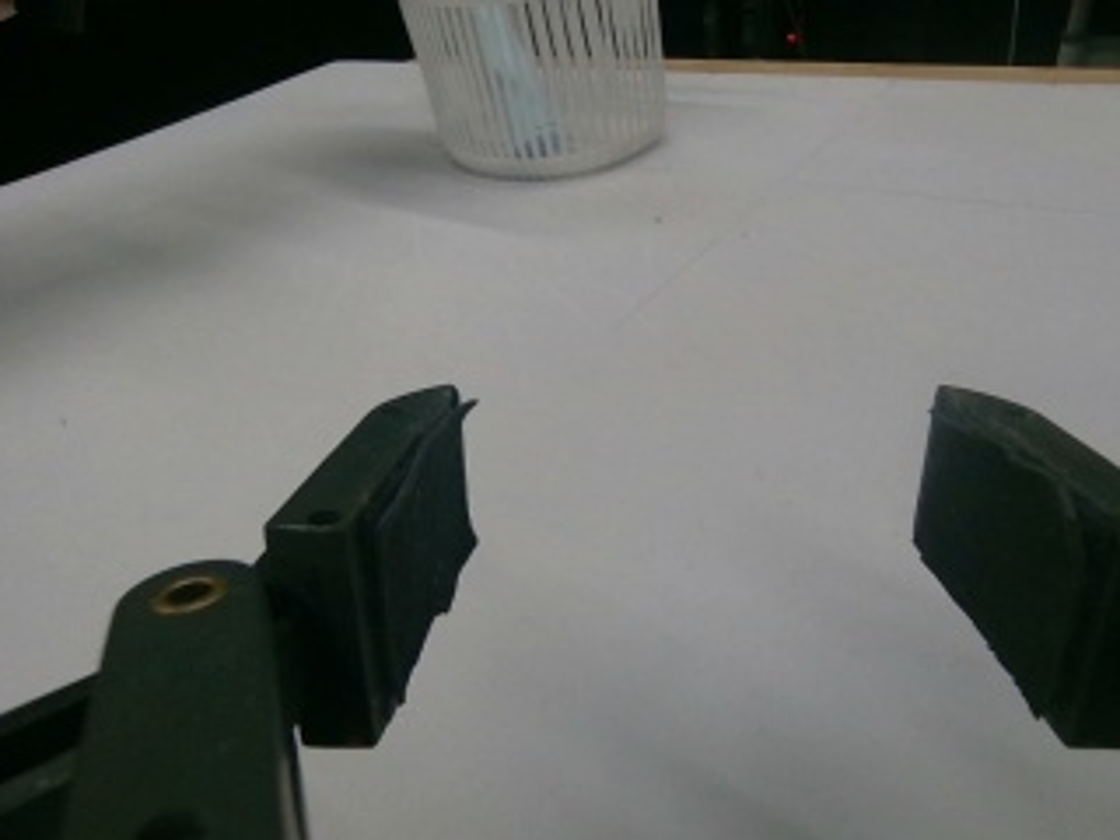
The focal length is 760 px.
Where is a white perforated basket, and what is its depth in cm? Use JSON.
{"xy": [544, 68], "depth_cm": 33.4}
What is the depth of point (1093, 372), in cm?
20.5
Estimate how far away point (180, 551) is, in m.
0.202
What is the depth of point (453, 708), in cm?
15.4
